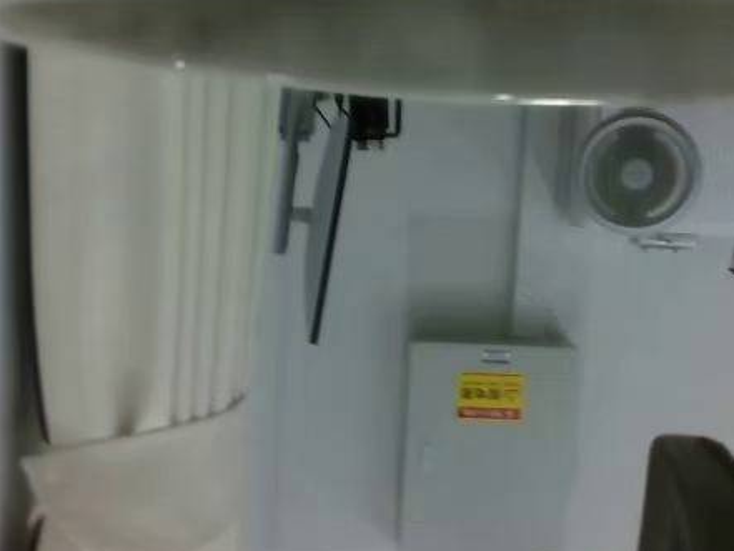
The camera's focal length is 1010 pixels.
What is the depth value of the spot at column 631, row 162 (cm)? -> 295.0 cm
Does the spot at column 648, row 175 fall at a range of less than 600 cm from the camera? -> yes
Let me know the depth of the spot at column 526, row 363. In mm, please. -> 3292 mm
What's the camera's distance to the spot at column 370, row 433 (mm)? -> 3363 mm
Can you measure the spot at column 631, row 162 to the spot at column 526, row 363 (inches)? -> 29.5 in
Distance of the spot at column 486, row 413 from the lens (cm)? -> 331.3 cm
